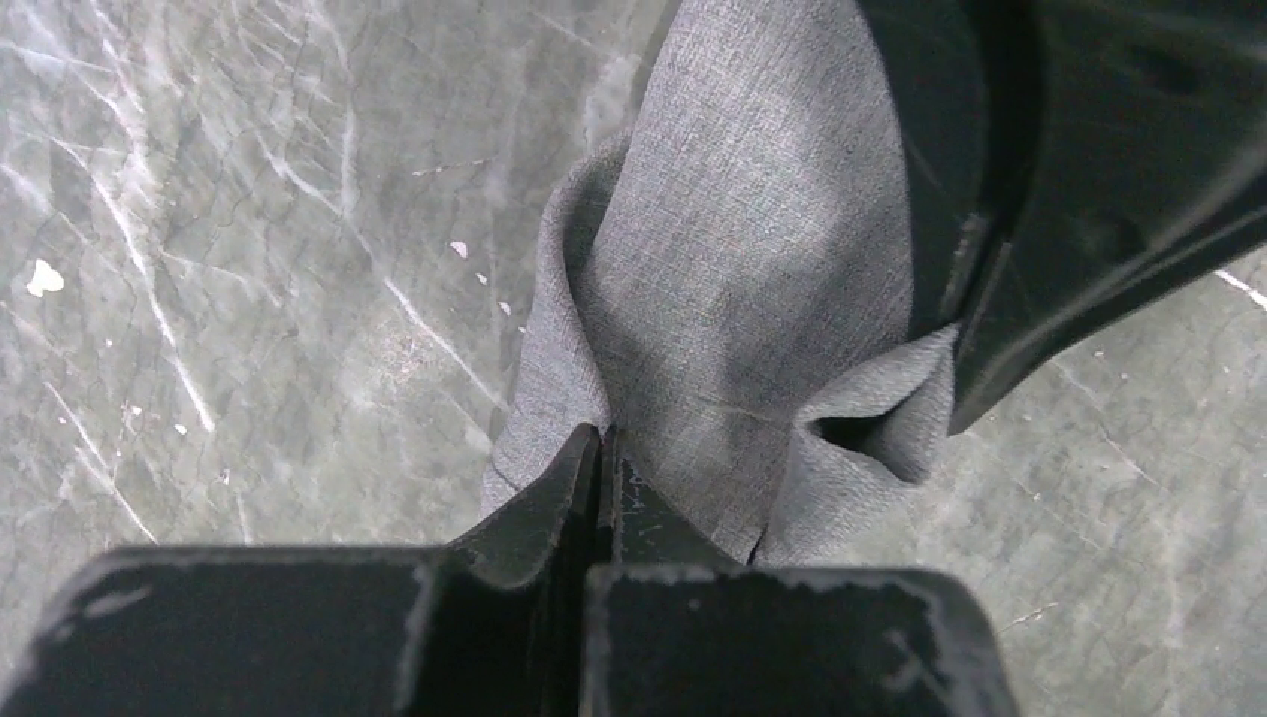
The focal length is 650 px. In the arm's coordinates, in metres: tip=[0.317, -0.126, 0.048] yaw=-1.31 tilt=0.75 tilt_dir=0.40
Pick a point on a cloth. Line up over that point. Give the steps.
Cloth: at (719, 339)
Going straight down, the gripper lands at: (628, 404)
Gap right in the picture ≈ 0.026 m
Gap up in the picture ≈ 0.021 m
Picture right, in the arm's axes = (cos(yaw), sin(yaw)) = (cos(-1.31), sin(-1.31)) = (0.258, -0.966)
Picture up, in the arm's axes = (-sin(yaw), cos(yaw)) = (0.966, 0.258)
Move = gap right * picture right + gap up * picture up = 0.026 * (0.258, -0.966) + 0.021 * (0.966, 0.258) = (0.027, -0.020) m
Target = tip + move = (0.317, -0.126) + (0.027, -0.020) = (0.344, -0.146) m
Distance to move = sqrt(0.027^2 + (-0.020)^2) = 0.034 m
Lined up before moving (within 0.02 m)? 0.034 >= 0.02, so no
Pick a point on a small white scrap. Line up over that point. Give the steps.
Small white scrap: at (45, 283)
Going straight down, the gripper lands at: (628, 404)
Gap right in the picture ≈ -0.184 m
Gap up in the picture ≈ 0.033 m
Picture right, in the arm's axes = (cos(yaw), sin(yaw)) = (cos(-1.31), sin(-1.31)) = (0.258, -0.966)
Picture up, in the arm's axes = (-sin(yaw), cos(yaw)) = (0.966, 0.258)
Move = gap right * picture right + gap up * picture up = -0.184 * (0.258, -0.966) + 0.033 * (0.966, 0.258) = (-0.016, 0.186) m
Target = tip + move = (0.317, -0.126) + (-0.016, 0.186) = (0.301, 0.060) m
Distance to move = sqrt((-0.016)^2 + 0.186^2) = 0.187 m
Lined up before moving (within 0.02 m)? 0.187 >= 0.02, so no
